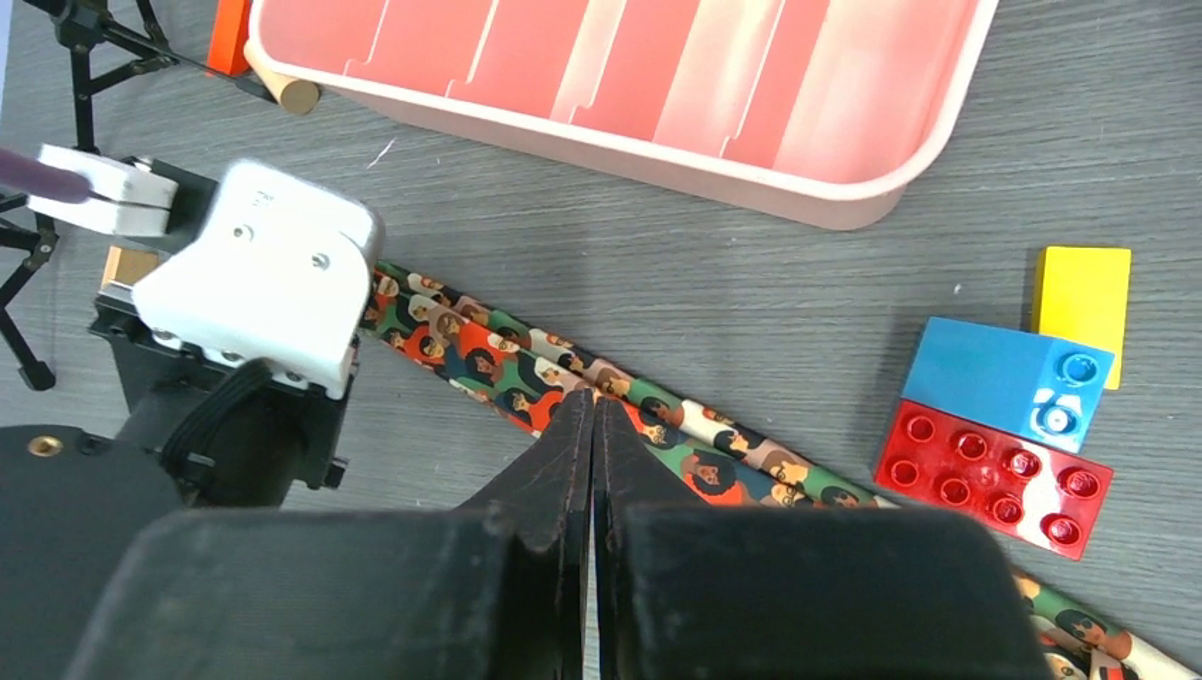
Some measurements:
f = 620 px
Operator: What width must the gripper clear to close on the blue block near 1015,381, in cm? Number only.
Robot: 3
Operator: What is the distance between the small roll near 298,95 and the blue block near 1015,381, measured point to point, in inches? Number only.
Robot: 16
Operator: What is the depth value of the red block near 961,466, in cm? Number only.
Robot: 20
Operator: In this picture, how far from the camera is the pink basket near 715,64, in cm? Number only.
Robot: 29
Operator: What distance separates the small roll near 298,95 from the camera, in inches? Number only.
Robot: 15
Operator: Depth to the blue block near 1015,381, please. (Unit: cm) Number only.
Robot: 19
